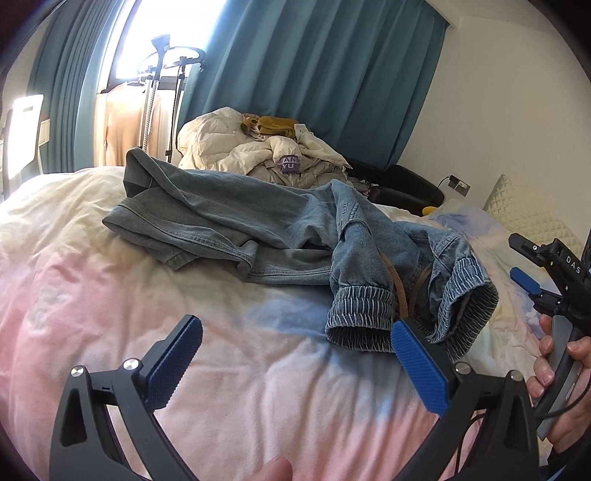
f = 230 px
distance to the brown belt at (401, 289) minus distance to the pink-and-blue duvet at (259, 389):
3.1 in
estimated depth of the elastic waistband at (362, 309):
9.5 in
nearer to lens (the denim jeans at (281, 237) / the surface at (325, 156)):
The denim jeans at (281, 237)
